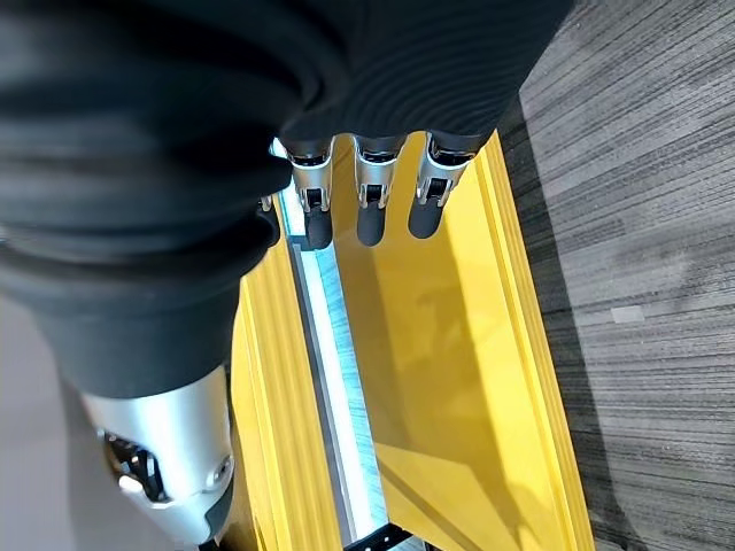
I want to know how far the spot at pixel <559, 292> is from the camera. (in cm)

53.8 cm

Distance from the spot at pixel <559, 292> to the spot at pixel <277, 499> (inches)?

19.4 in

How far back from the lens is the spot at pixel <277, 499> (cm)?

22.4 cm

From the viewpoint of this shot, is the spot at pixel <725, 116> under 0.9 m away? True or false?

true

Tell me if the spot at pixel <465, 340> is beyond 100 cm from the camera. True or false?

false

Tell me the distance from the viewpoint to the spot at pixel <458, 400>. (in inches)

20.2 in

